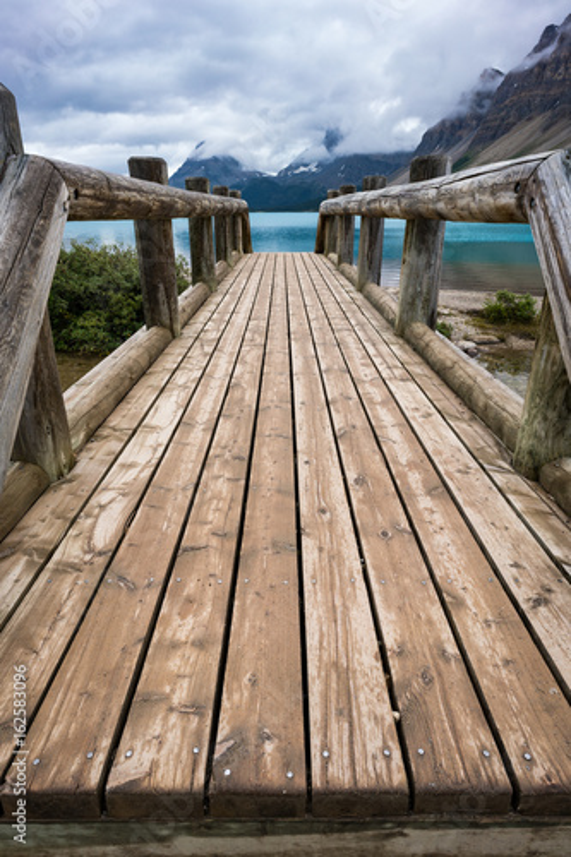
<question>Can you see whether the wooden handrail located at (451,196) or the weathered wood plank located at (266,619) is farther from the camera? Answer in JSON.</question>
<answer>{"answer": "wooden handrail"}</answer>
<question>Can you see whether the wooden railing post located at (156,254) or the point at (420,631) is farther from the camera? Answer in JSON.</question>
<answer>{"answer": "wooden railing post located at (156,254)"}</answer>
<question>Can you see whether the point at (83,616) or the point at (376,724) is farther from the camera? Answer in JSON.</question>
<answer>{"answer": "point at (83,616)"}</answer>
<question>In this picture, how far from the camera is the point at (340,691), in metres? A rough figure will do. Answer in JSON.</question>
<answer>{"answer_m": 1.7}</answer>
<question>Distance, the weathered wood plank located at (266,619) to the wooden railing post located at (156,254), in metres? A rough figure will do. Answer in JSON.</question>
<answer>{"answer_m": 3.0}</answer>
